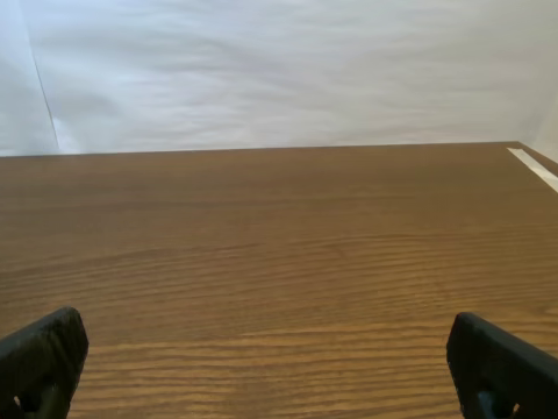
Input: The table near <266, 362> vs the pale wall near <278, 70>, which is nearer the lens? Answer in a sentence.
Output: Comparing the table near <266, 362> with the pale wall near <278, 70>, the nearer to the camera is the table.
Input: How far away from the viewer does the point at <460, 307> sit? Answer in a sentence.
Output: In this image, the depth of the point at <460, 307> is roughly 14.0 in.
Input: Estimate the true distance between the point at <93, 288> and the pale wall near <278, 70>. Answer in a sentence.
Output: A straight line from the point at <93, 288> to the pale wall near <278, 70> would be 16.0 in long.
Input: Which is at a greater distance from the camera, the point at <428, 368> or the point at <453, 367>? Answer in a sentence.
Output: Between the point at <428, 368> and the point at <453, 367>, the more distant from the lens is the point at <428, 368>.
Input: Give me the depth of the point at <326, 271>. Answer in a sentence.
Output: The point at <326, 271> sits 15.3 in from the camera.
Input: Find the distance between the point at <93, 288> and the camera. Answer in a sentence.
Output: The camera sees the point at <93, 288> at a depth of 13.9 in.
